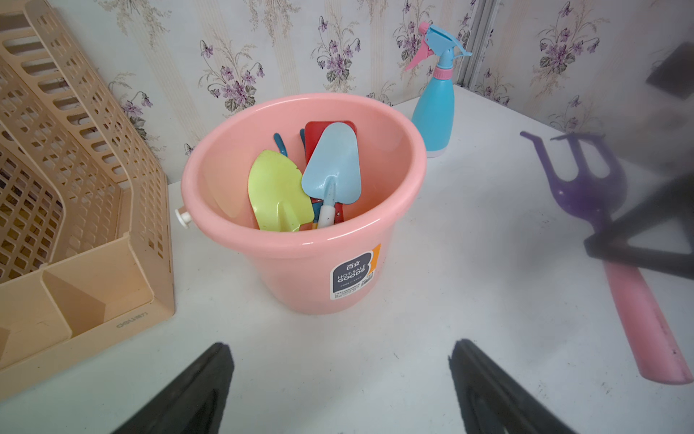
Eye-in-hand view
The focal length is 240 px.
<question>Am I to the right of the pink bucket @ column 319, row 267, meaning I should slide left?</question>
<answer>yes</answer>
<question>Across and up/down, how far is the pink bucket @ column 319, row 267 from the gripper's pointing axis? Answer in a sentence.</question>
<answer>To center the pink bucket @ column 319, row 267 on the tool axis, the gripper moves 1.9 cm to the left and 3.9 cm down.</answer>
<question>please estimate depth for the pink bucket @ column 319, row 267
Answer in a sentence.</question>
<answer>The pink bucket @ column 319, row 267 appears at a camera distance of 20.1 cm.</answer>
